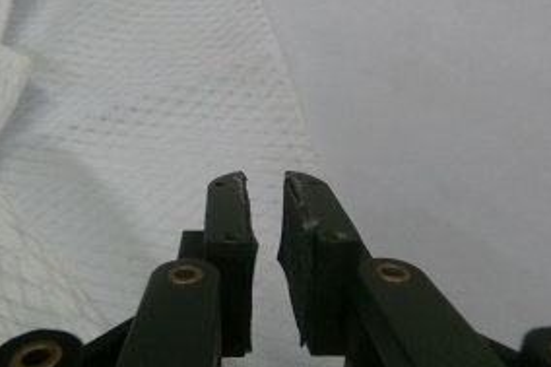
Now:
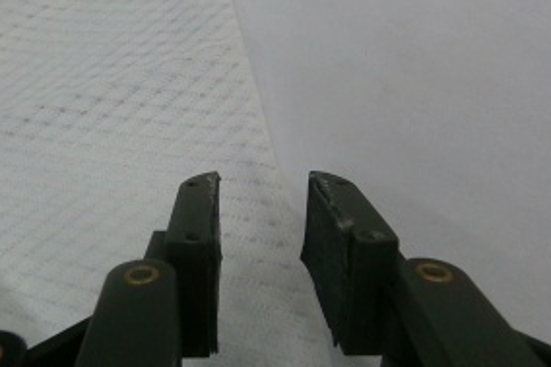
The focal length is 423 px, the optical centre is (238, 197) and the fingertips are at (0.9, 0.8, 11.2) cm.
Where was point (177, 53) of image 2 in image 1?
[226, 60]
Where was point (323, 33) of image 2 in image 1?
[345, 44]
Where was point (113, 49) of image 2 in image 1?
[175, 56]
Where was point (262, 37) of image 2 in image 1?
[296, 46]
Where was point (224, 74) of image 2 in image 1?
[265, 78]
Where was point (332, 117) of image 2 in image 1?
[357, 115]
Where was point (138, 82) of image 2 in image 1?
[195, 85]
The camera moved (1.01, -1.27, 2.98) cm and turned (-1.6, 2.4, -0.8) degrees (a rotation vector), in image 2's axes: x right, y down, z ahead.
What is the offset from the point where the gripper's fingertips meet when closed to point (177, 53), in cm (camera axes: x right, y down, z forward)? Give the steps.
Same point in image 1: (226, 60)
Lens distortion: small
With the camera's turn undone = (226, 60) rotated by (1.6, -2.4, 0.8) degrees = (210, 46)
Shift in x = 210 − 177 = 33 px
Pixels from centre = 210 − 238 = -28 px
Depth = (focal length × move right − pixels from centre × move ahead) / shift = (423 × 1.01 − (-28) × 2.98) / 33 = (427.23 − (-83.44)) / 33 = 510.67 / 33 = 15.5 cm
Right of the camera = (x − centre x) × depth / focal length = (177 − 238) × 15.5 / 423 = -2.2 cm
Down from the camera = (y − centre y) × depth / focal length = (53 − 197) × 15.5 / 423 = -5.3 cm
From the fingertips = (right, down, depth) − fingertips = (-2.2, -5.3, 15.5) − (0.9, 0.8, 11.2) = (-3.1, -6.1, 4.3) cm
Is that point where the fingertips would close? no
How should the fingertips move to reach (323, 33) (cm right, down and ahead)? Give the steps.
Same point in image 1: (345, 44)
Lens distortion: small
With the camera's turn undone = (345, 44) rotated by (1.6, -2.4, 0.8) degrees = (330, 33)
Shift in x = 330 − 323 = 7 px, too small to triangulate
Depth ≈ 15.1 cm
Right of the camera = (x − centre x) × depth / focal length = (323 − 238) × 15.1 / 423 = 3.0 cm
Down from the camera = (y − centre y) × depth / focal length = (33 − 197) × 15.1 / 423 = -5.9 cm
From the fingertips = (right, down, depth) − fingertips = (3.0, -5.9, 15.1) − (0.9, 0.8, 11.2) = (2.1, -6.7, 3.9) cm
Is that point where the fingertips would close? no
